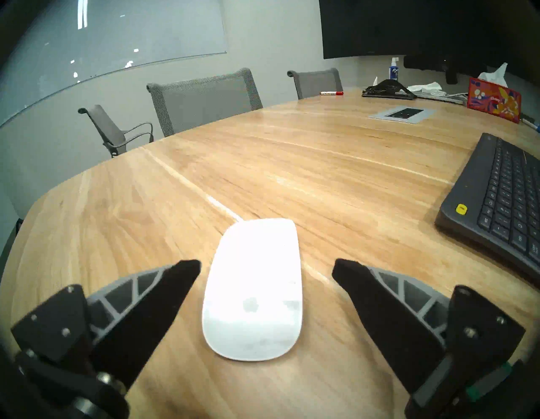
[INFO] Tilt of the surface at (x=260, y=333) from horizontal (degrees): 33°
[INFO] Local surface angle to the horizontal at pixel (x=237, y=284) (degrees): 3°
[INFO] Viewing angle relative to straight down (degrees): 56°
